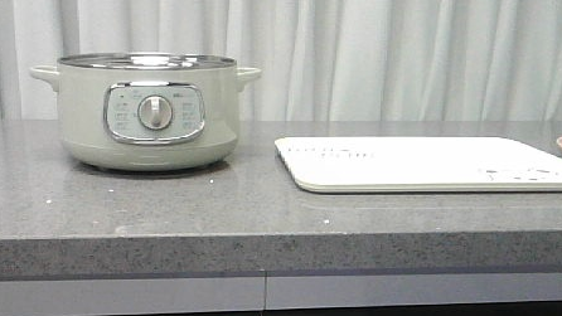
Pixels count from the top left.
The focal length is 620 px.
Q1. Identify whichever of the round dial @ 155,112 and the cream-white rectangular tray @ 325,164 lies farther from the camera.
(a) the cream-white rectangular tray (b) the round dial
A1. (a)

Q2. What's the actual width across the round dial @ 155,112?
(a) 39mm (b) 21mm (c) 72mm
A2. (a)

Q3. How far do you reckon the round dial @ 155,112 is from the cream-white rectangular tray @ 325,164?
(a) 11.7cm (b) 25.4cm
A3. (b)

